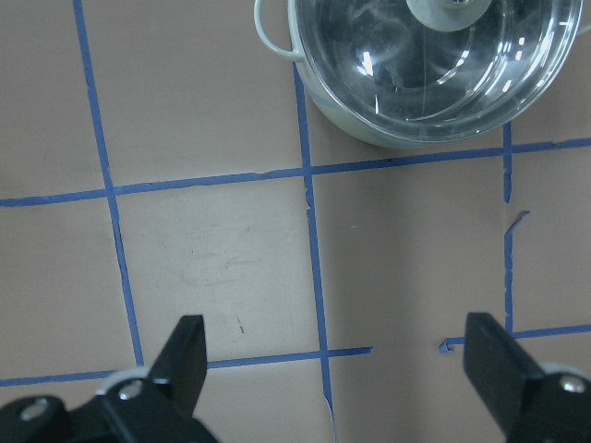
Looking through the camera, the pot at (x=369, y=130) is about 39.1 cm away.
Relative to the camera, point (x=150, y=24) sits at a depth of 48.8 cm.
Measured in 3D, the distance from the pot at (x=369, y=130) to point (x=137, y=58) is 29.0 cm.
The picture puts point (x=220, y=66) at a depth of 49.7 cm.
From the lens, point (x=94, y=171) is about 51.6 cm away.
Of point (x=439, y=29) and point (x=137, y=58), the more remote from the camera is point (x=137, y=58).
